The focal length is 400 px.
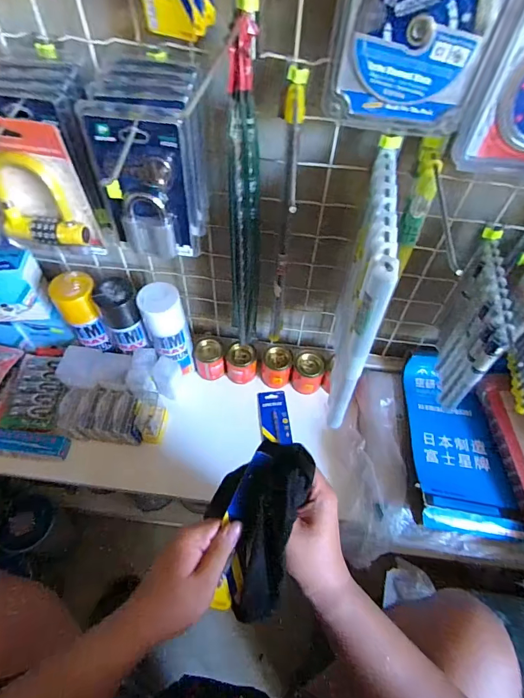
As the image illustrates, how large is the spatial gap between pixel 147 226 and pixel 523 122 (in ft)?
1.21

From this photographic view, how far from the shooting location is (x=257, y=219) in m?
0.49

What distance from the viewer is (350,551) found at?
0.60 m

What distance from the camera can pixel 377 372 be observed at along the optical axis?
28.00 inches

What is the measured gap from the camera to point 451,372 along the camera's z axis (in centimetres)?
54.7

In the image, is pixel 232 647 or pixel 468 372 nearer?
pixel 468 372

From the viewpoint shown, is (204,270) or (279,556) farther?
(204,270)

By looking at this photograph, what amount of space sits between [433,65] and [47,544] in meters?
0.97

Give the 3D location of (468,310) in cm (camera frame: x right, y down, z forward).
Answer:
(26.7, -4.8, 51.6)

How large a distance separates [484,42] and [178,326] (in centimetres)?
47.6

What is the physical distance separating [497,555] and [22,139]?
0.77 m

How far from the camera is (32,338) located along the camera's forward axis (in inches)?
27.60

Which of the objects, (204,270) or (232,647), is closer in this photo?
(204,270)

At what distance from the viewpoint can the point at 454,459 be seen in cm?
60.6

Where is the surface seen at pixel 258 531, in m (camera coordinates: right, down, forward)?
(-0.003, 0.173, 0.367)

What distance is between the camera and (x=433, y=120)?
1.270ft

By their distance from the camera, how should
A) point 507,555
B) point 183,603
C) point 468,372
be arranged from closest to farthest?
point 183,603, point 468,372, point 507,555

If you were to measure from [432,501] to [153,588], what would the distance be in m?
0.40

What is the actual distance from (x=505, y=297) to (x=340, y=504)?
39.3cm

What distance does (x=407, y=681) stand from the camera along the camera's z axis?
1.184 ft

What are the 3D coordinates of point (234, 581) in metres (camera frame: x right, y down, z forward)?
(-0.028, 0.238, 0.395)

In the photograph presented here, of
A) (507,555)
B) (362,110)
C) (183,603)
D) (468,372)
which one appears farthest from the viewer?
(507,555)

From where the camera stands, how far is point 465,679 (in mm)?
417
